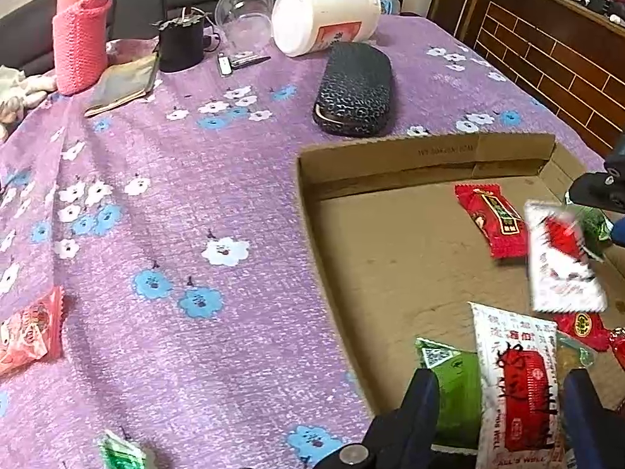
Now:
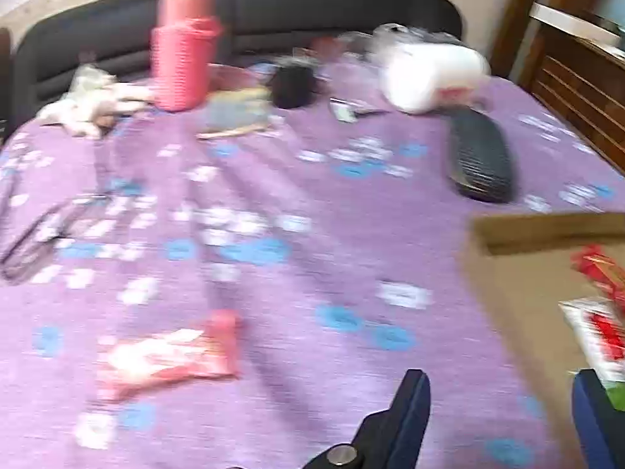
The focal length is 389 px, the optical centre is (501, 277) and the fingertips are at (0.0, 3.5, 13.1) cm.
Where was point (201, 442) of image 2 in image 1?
[36, 427]
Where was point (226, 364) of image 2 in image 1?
[50, 344]
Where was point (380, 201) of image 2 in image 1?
[231, 150]
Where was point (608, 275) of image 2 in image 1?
[496, 211]
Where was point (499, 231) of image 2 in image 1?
[342, 164]
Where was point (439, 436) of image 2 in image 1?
[231, 423]
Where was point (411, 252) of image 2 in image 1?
[248, 201]
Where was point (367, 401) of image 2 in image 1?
[163, 378]
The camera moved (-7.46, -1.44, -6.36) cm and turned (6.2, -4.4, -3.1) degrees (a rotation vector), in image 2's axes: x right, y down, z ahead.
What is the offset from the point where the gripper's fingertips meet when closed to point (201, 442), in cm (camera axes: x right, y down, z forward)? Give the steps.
In image 1: (36, 427)
Lens distortion: too large to triangulate
Estimated depth ≈ 13.9 cm
Right of the camera ≈ -15.1 cm
Down from the camera ≈ 8.3 cm
From the fingertips = (right, down, depth) − fingertips = (-15.1, 8.3, 13.9) − (0.0, 3.5, 13.1) = (-15.1, 4.8, 0.8) cm
If I closed now, would that point be between the fingertips? no
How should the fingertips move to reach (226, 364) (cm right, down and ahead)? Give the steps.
In image 1: (50, 344)
Lens distortion: too large to triangulate
Estimated depth ≈ 16.5 cm
Right of the camera ≈ -14.6 cm
Down from the camera ≈ 4.6 cm
From the fingertips = (right, down, depth) − fingertips = (-14.6, 4.6, 16.5) − (0.0, 3.5, 13.1) = (-14.6, 1.1, 3.4) cm
If I closed now, would that point be between the fingertips? no
